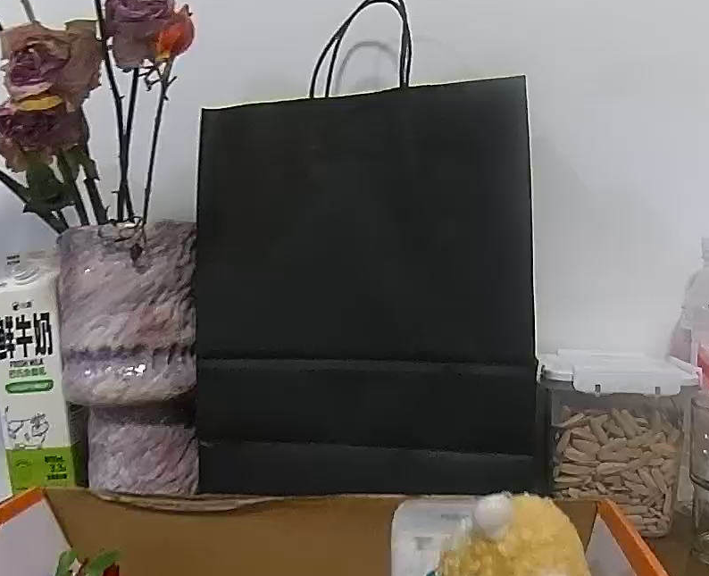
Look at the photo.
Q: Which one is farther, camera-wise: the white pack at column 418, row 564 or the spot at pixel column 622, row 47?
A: It would be the spot at pixel column 622, row 47.
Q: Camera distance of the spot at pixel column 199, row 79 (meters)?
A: The spot at pixel column 199, row 79 sits about 0.618 m away.
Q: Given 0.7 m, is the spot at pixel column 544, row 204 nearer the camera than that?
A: yes
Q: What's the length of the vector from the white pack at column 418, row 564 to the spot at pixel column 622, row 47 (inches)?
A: Best guess: 19.0 in.
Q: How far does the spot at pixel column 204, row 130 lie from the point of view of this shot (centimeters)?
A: Roughly 51.4 cm.
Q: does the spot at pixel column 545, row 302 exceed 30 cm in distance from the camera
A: yes
